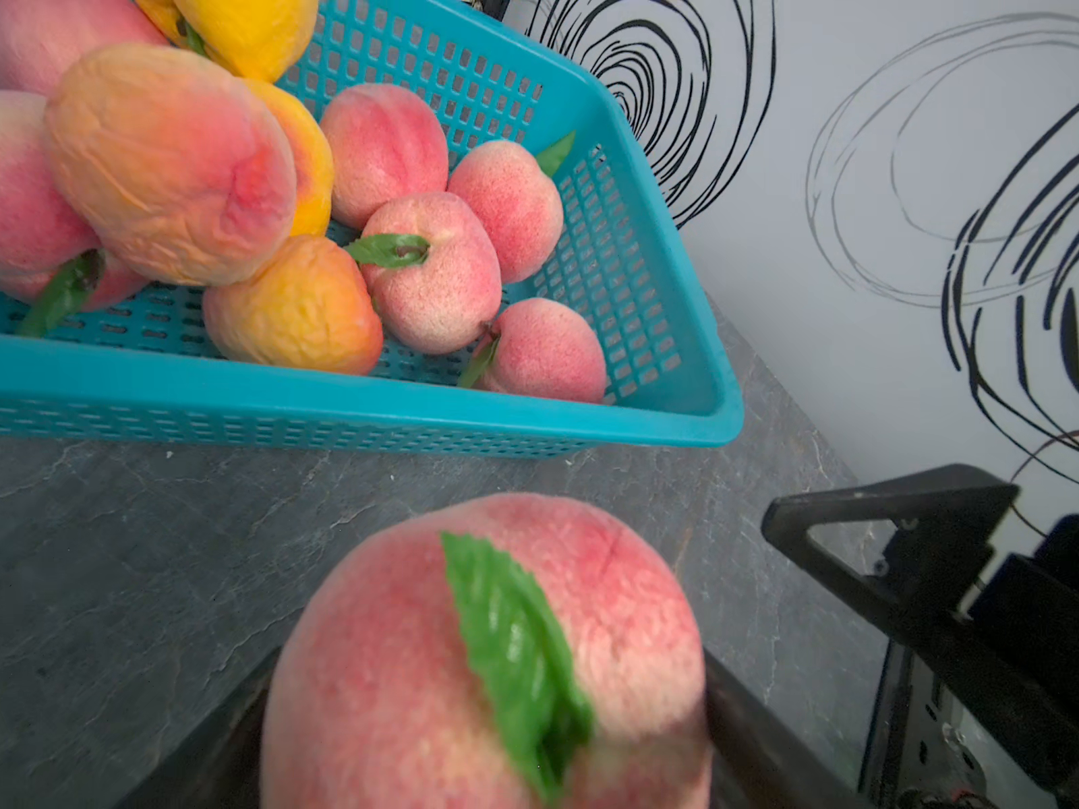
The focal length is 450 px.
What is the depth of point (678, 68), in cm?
47.5
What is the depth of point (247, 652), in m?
0.177
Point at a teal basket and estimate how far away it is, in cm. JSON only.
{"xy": [126, 377], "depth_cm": 10.4}
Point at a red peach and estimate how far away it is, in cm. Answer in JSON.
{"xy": [377, 720], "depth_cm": 6.3}
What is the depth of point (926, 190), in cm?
38.1
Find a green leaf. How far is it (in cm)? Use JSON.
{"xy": [517, 647], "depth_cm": 6.5}
